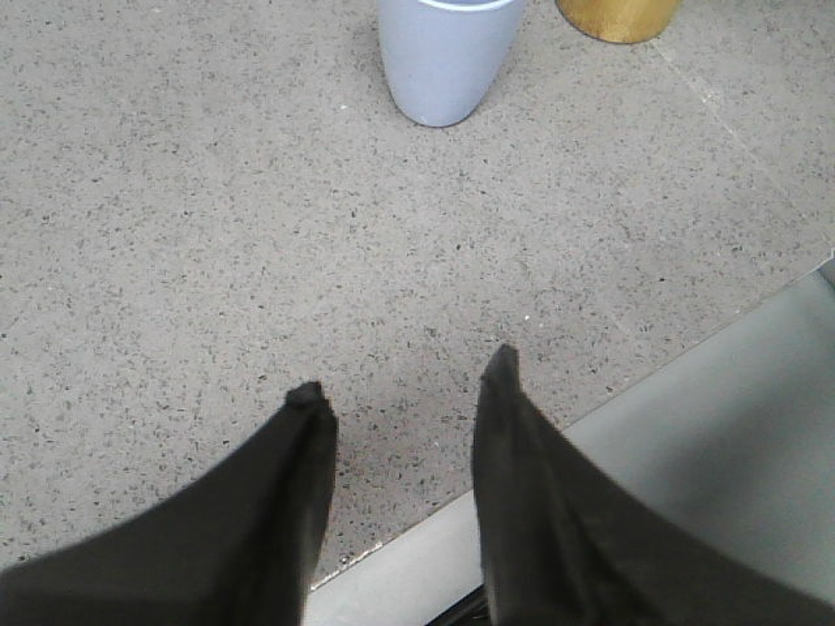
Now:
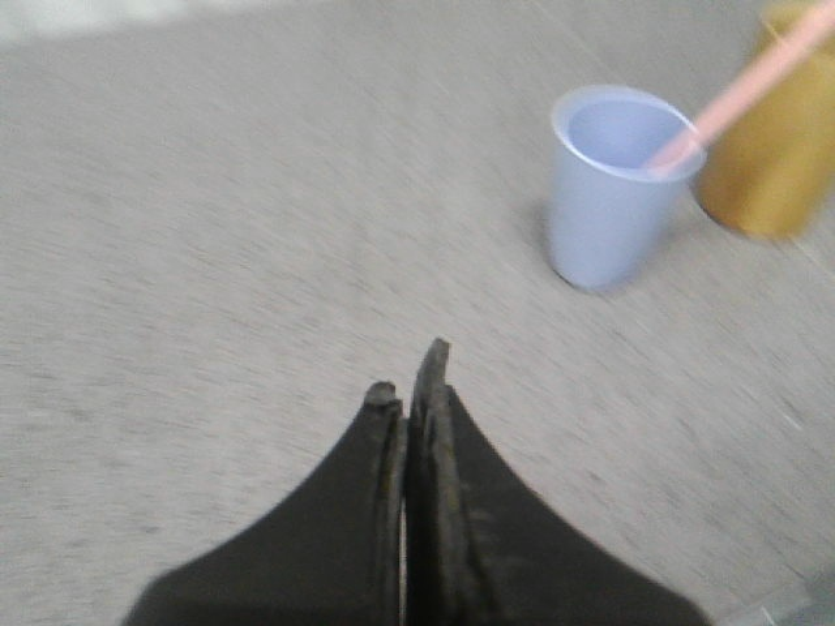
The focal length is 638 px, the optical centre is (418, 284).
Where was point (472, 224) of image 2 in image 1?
[298, 52]
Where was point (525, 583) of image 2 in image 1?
on the gripper
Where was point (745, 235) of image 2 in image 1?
[601, 41]
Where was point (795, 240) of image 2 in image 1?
[651, 41]
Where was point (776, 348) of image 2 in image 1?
[620, 171]
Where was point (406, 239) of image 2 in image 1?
[219, 79]
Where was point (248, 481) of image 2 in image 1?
[68, 392]
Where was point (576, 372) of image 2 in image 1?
[417, 223]
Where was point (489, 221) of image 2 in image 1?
[318, 45]
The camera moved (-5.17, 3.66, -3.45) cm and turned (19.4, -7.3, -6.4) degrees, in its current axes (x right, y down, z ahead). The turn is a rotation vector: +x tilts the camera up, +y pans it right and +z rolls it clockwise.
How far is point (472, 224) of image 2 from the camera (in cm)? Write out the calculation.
Match in image 1: (298, 52)
Lens distortion: small
Without the rotation = (298, 52) rotated by (-19.4, 7.3, 6.4) degrees = (399, 272)
Disparity in x = 399 - 472 = -73 px
Pixels from centre = 399 - 418 = -19 px
Depth = (focal length × move right - pixels from centre × move ahead) / disparity = (638 × (-5.17) - (-19) × (-3.45)) / (-73) = (-3298.46 - 65.55) / (-73) = -3364.01 / (-73) = 46.1 cm
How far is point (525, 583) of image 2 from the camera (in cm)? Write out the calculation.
Match in image 1: it moves with the camera, so can't triangulate
Depth by eye ≈ 6.2 cm
